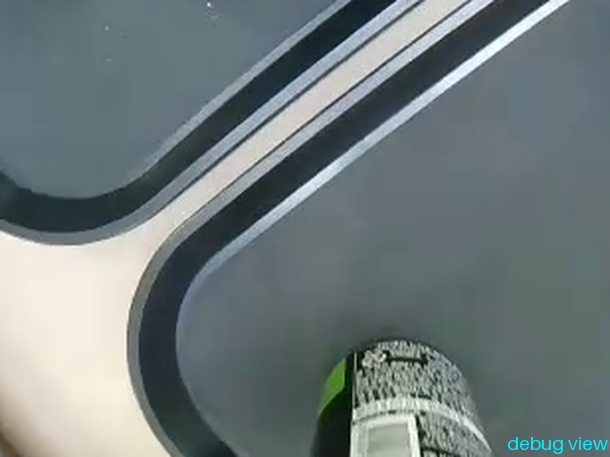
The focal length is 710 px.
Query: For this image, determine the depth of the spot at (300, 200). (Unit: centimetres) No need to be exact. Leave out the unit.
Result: 24
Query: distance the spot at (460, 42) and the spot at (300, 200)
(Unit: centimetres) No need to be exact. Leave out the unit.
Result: 7
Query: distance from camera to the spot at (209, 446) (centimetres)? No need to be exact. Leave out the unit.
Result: 25
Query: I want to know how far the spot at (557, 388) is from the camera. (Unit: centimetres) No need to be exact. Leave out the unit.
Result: 24
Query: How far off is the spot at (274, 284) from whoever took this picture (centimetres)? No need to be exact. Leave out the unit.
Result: 24
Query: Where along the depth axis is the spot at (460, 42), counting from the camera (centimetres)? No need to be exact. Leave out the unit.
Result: 22
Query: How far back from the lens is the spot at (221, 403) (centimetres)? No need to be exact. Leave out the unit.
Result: 25
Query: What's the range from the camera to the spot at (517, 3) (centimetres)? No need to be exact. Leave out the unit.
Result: 22
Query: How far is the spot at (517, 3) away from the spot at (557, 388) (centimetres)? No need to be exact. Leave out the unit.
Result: 13
